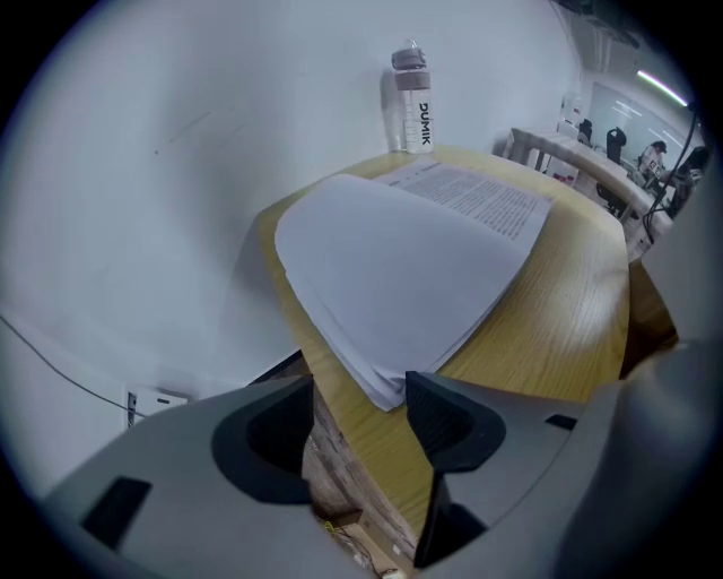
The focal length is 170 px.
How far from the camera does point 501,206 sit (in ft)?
0.56

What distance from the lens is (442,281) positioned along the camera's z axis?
0.13 m

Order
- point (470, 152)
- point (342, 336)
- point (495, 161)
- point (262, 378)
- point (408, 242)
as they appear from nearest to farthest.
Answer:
point (342, 336) < point (408, 242) < point (495, 161) < point (470, 152) < point (262, 378)

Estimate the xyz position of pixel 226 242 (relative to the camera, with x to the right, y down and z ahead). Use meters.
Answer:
(-0.343, -0.121, 0.364)

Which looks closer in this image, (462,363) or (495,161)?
(462,363)

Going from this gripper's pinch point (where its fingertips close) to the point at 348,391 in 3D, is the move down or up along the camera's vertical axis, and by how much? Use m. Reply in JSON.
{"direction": "down", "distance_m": 0.021}

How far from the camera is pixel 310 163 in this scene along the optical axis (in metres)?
0.36

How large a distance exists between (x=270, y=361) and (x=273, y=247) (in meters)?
0.69

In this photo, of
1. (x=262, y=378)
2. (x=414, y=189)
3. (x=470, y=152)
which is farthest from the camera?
(x=262, y=378)

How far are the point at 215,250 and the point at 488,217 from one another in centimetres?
56.0

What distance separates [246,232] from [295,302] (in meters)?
0.34

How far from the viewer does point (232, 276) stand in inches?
16.61

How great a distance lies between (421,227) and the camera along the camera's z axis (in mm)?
161

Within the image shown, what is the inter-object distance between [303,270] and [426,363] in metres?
0.14

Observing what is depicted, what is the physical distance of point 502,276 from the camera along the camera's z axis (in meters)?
0.12

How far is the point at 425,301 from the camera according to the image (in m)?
0.12

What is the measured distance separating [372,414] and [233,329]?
627 mm

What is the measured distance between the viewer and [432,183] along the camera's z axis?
23.4 cm

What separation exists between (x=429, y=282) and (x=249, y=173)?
0.44 metres

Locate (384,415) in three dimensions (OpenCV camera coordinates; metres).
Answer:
(0.016, 0.084, 0.099)

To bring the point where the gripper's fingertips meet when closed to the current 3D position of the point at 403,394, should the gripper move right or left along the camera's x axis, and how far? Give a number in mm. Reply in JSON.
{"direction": "right", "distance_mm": 21}

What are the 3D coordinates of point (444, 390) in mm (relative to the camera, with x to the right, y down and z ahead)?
(36, 43, 62)

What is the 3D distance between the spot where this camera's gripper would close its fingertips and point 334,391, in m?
0.04

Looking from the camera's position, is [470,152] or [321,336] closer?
[321,336]

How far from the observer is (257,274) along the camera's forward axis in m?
0.47

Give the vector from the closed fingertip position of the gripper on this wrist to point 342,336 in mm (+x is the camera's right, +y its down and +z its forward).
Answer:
(-22, -16, 22)

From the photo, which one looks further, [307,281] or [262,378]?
[262,378]
